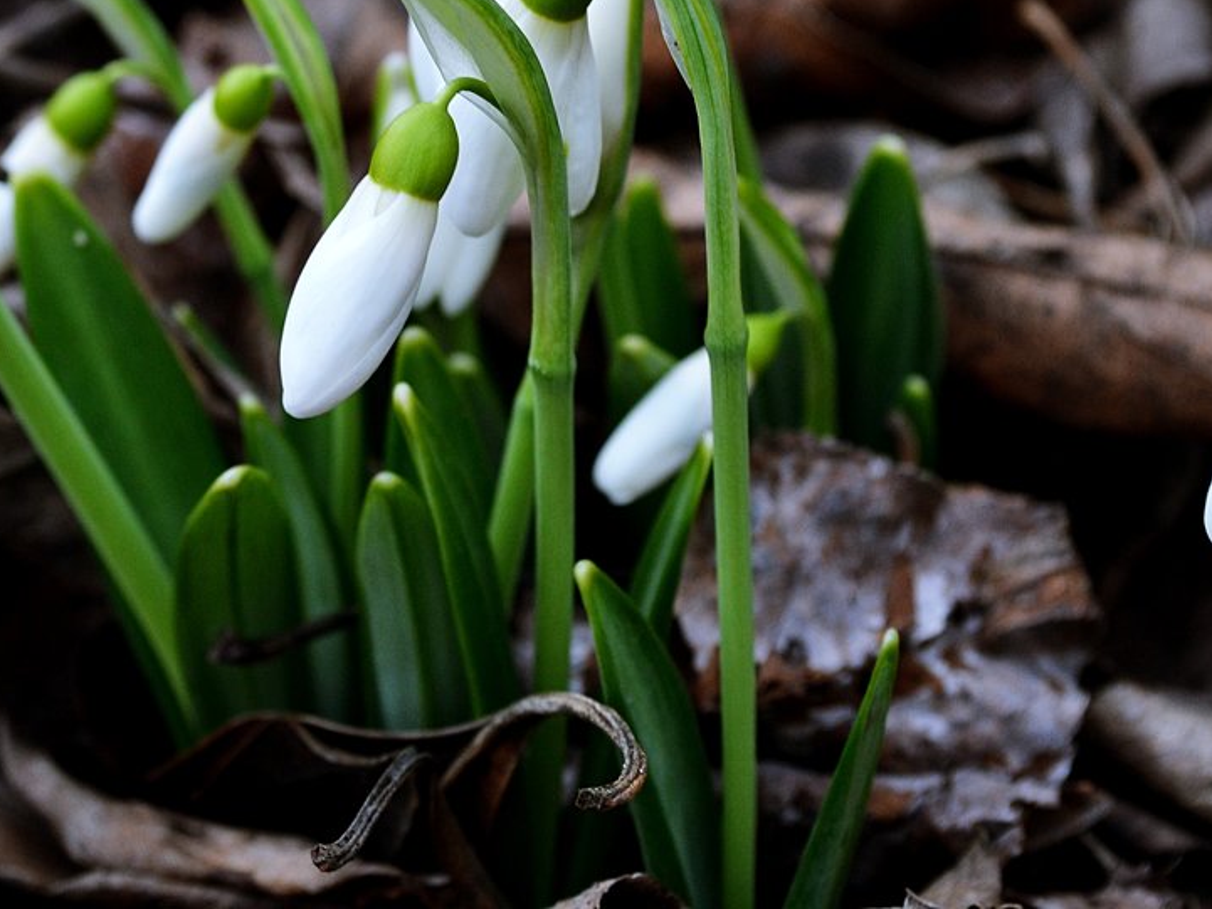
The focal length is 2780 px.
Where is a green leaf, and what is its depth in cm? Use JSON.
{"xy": [113, 357], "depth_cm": 34.0}
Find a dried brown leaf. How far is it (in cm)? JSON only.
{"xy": [945, 615], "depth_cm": 34.8}
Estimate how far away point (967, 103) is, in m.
0.473
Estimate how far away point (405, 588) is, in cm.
32.0
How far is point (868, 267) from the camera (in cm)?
36.4
